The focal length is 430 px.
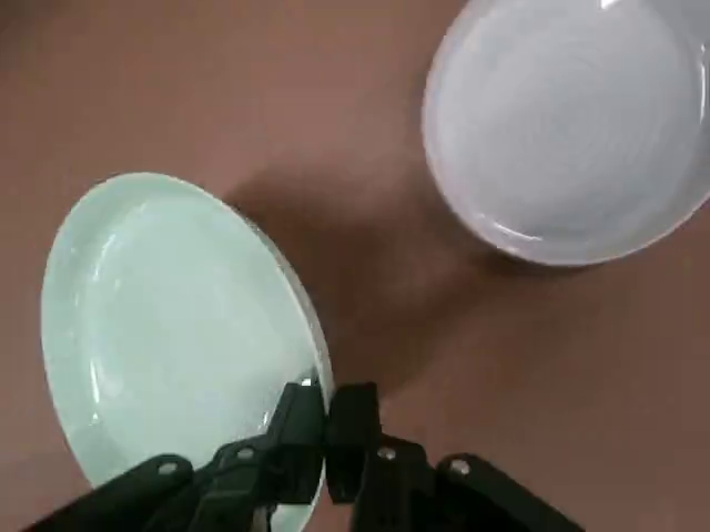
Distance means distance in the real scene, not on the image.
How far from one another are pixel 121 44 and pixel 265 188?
14.4 centimetres

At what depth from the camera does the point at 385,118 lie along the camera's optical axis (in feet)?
0.939

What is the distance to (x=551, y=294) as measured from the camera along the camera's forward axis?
0.961 feet

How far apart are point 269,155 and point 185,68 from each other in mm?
84

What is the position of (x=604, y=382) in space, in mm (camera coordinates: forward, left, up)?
(299, -172, -79)

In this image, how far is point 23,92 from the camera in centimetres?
31.7

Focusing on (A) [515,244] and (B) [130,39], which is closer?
(A) [515,244]

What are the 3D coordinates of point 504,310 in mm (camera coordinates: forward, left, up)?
(299, -102, -28)

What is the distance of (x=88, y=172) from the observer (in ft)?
1.055

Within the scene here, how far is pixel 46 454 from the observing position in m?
0.375

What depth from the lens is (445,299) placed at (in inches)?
11.94

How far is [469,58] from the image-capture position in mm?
270

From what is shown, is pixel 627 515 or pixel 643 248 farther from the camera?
pixel 627 515

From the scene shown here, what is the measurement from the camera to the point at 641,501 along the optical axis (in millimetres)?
311

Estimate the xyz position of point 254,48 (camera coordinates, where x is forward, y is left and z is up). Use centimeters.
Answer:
(28.9, 7.0, 15.1)

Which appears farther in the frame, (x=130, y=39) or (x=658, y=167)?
(x=130, y=39)

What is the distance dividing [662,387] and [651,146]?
163 mm

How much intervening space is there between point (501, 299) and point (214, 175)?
0.730 feet

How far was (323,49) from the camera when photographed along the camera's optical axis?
0.284 m

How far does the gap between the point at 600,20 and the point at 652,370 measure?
23.1cm

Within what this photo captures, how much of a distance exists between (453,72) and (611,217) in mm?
138
